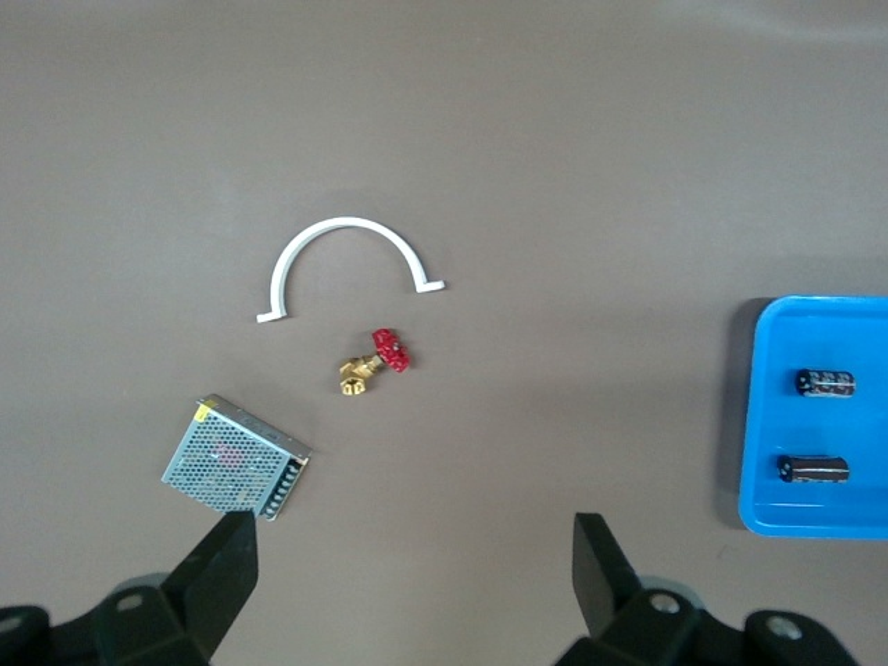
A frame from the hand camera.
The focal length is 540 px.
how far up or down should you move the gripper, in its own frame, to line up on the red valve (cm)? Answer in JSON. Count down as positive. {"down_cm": -1.4}
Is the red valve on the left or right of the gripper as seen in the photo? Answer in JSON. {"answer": "left"}
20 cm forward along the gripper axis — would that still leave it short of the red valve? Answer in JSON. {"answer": true}
